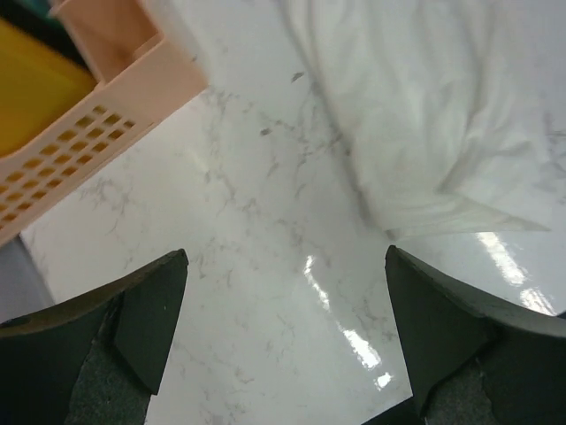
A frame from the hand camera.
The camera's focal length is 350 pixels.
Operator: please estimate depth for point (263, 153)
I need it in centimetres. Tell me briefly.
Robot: The range from the camera to point (263, 153) is 34.0 centimetres.
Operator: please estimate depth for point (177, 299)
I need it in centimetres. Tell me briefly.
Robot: The range from the camera to point (177, 299) is 13.7 centimetres.
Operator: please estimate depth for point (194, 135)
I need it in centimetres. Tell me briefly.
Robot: The range from the camera to point (194, 135) is 35.3 centimetres.
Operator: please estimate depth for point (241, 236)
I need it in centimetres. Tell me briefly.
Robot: The range from the camera to point (241, 236) is 34.1 centimetres.
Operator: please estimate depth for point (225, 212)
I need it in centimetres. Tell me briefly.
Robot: The range from the camera to point (225, 212) is 34.4 centimetres.
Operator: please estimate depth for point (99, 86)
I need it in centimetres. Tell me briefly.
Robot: The range from the camera to point (99, 86) is 27.2 centimetres.
